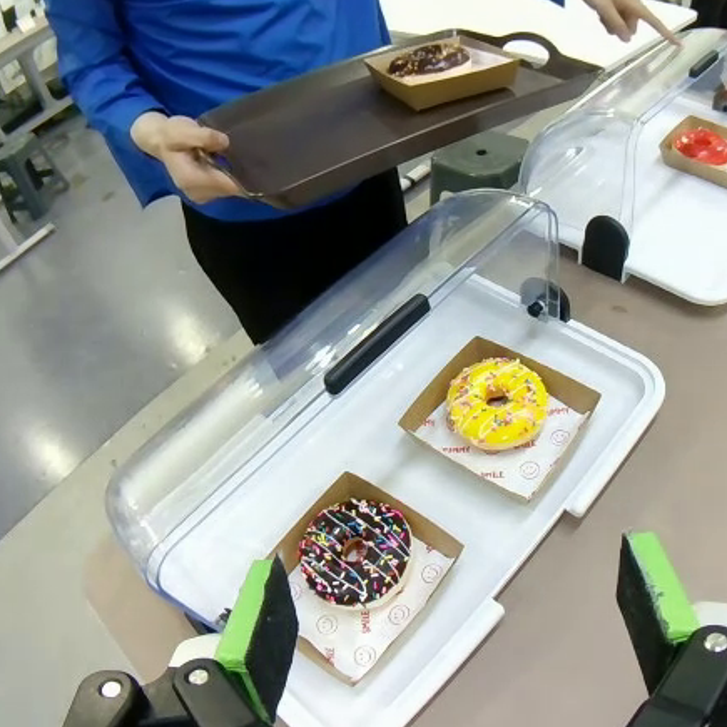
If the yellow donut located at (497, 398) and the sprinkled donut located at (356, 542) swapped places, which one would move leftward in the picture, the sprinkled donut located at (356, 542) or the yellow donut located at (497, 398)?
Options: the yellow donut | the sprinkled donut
the yellow donut
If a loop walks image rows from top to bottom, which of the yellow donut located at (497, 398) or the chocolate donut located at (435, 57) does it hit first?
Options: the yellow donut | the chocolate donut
the chocolate donut
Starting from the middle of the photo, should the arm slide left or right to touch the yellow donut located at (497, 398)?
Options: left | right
right
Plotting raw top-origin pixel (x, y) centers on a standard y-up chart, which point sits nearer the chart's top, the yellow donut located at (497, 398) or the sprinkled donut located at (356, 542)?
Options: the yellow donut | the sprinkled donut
the sprinkled donut
